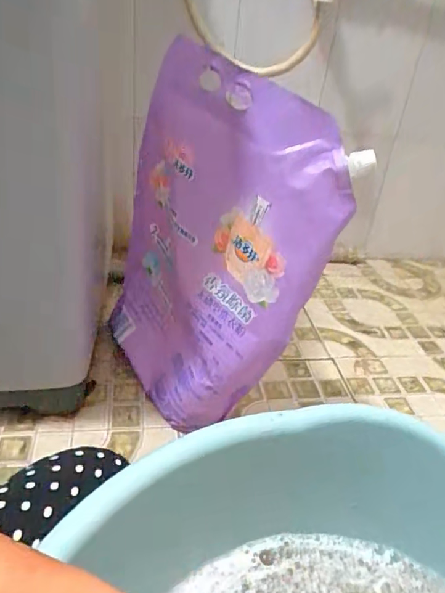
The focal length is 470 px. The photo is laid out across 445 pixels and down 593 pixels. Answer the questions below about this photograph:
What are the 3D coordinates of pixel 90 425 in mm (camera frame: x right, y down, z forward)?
(-191, 187, 682)

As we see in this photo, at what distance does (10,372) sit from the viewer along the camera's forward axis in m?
0.609

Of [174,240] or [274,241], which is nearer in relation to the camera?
[274,241]

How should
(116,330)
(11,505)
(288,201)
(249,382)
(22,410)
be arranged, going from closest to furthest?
(11,505)
(288,201)
(249,382)
(22,410)
(116,330)

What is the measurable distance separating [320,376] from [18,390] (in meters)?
0.492

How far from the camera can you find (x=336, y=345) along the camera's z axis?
0.901 meters

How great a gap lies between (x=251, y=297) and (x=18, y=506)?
0.319m

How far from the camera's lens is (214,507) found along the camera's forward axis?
18.81 inches

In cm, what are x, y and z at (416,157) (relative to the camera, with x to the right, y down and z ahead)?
(51.1, -36.5, 123.4)

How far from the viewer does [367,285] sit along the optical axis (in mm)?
1113

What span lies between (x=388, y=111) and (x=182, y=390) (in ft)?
2.862

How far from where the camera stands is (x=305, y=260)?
1.737ft

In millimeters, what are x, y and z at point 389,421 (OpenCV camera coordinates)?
(170, 126, 476)

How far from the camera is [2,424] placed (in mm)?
661

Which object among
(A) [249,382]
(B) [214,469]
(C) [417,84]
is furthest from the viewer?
(C) [417,84]

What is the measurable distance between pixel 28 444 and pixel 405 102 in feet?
3.608

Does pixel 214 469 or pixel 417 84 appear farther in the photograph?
pixel 417 84

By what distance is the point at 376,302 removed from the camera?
106.2cm

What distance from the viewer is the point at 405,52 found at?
105.2 cm

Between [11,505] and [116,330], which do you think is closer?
[11,505]

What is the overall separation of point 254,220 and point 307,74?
52.8cm

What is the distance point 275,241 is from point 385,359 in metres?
0.468

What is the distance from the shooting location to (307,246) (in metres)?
0.526
